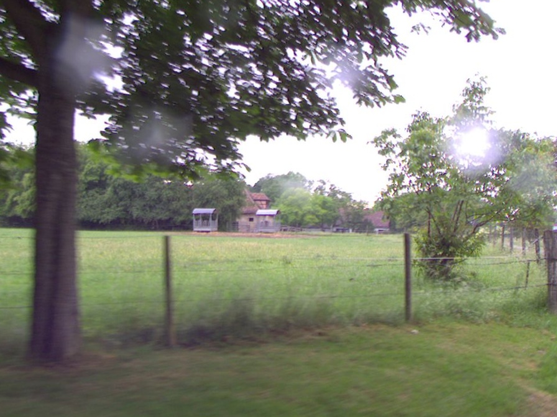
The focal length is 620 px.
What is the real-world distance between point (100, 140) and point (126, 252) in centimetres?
1370

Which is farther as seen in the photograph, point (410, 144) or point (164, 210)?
point (164, 210)

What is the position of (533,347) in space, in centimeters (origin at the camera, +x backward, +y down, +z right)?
(-780, 166, 313)

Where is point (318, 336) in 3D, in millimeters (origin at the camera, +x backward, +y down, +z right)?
(-8012, 1600, 516)

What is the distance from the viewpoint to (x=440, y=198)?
12978mm

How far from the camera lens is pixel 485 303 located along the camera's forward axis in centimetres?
982

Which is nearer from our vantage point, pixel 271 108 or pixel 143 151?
pixel 143 151

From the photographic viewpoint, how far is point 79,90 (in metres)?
6.64

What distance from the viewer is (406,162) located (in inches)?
555

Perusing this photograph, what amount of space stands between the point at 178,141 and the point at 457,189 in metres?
7.78

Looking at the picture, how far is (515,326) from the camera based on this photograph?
28.9 ft

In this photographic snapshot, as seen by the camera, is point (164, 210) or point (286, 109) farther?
point (164, 210)

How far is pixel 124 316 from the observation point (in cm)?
807

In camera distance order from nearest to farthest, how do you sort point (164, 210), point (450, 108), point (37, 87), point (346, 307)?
point (37, 87) → point (346, 307) → point (450, 108) → point (164, 210)

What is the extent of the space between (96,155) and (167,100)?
11.7 feet

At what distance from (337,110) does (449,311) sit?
329 centimetres

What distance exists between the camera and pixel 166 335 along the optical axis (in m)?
7.59

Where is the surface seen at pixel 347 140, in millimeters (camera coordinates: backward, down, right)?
(-10028, -1040, 1082)

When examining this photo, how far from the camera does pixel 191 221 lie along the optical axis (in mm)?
79324

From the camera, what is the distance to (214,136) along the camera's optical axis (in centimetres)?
788

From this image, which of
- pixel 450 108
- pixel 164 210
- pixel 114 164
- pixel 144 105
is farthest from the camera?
pixel 164 210

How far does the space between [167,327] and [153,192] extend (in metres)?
70.9

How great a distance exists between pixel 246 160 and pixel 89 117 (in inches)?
124
